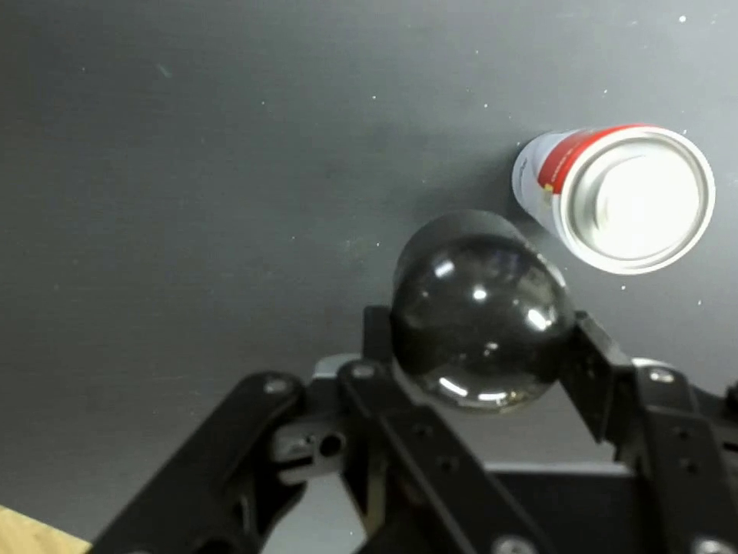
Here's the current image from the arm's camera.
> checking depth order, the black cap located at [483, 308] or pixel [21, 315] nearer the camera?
The black cap located at [483, 308]
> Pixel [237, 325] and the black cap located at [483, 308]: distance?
26.7cm
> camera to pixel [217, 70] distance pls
34.4cm
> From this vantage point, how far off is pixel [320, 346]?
38.0cm
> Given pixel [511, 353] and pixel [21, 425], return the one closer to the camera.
Pixel [511, 353]
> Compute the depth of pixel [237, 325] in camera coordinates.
38.4cm
